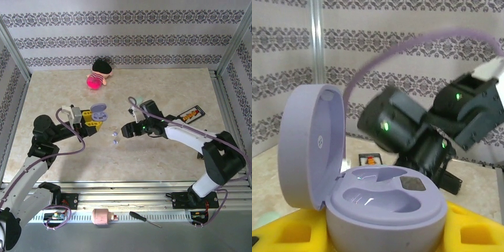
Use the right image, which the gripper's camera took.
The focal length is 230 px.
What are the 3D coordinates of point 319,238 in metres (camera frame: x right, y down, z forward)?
(-0.016, 0.031, 0.063)

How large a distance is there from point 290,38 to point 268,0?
12.3cm

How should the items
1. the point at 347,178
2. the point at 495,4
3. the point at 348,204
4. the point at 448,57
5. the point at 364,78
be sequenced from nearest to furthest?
the point at 348,204 → the point at 347,178 → the point at 495,4 → the point at 448,57 → the point at 364,78

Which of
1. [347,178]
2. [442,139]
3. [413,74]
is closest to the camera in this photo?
[347,178]

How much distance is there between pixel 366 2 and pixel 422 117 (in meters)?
0.63

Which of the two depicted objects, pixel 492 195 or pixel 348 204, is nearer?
pixel 348 204

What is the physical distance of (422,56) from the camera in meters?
0.74

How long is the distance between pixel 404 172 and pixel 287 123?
0.190 feet

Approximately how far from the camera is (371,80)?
2.775 feet

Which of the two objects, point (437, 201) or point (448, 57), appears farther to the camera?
point (448, 57)

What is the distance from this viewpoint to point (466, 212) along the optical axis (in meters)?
0.08

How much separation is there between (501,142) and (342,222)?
0.79 metres

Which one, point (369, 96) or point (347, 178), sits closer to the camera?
point (347, 178)

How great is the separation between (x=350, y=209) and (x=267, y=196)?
56.8cm

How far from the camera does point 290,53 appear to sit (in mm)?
777

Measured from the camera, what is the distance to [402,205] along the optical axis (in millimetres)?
74

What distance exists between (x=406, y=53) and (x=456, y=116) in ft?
1.81

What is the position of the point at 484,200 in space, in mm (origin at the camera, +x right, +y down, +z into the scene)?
(266, 185, 555)

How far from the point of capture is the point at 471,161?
31.46 inches

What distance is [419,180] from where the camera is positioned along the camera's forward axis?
0.288ft

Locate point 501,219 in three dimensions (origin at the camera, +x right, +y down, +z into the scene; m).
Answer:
(0.277, 0.209, 0.496)

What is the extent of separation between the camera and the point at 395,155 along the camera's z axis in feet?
2.45

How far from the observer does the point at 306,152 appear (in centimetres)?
5.8
